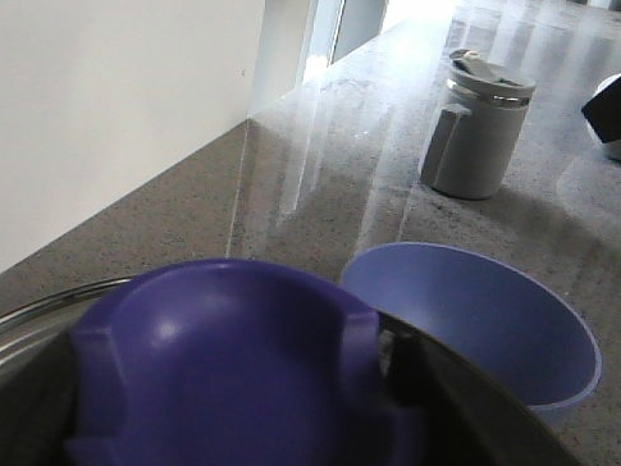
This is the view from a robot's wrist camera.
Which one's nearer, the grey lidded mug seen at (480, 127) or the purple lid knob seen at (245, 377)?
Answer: the purple lid knob
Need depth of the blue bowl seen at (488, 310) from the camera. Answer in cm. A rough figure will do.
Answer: about 44 cm
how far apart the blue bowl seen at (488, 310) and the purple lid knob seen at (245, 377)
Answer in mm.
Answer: about 374 mm
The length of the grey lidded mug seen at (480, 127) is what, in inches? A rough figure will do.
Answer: about 6 in
